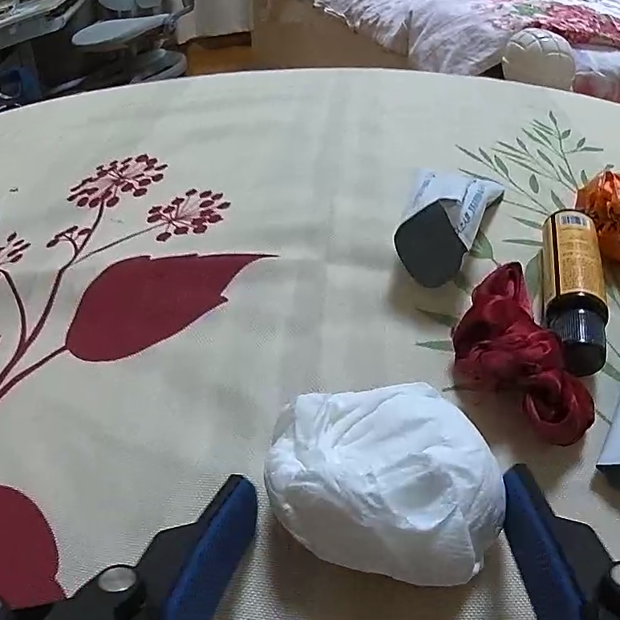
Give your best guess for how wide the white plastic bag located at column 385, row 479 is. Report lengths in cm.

Roughly 5 cm

